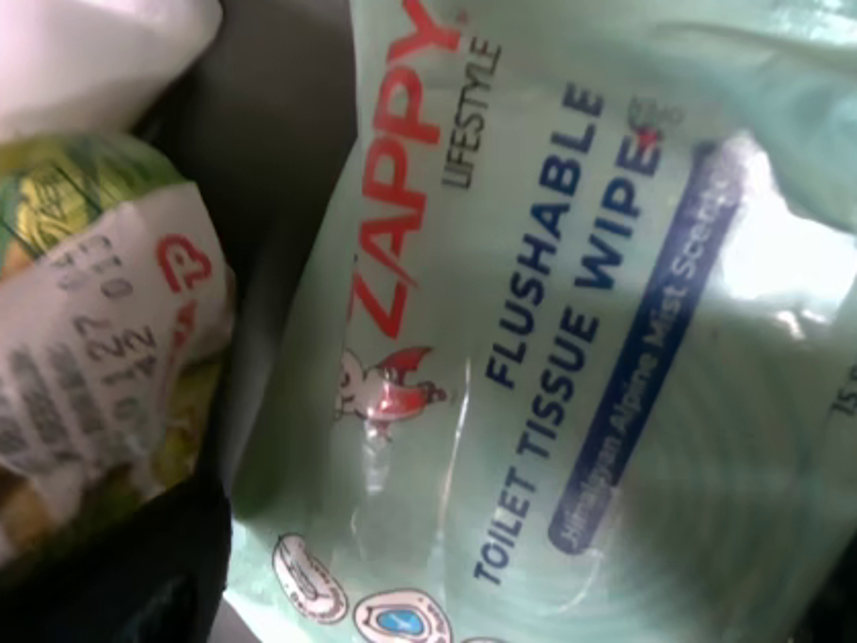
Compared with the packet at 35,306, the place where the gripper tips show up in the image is lower.
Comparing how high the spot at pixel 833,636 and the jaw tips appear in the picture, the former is lower.
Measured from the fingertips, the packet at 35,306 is 6.2 cm away.
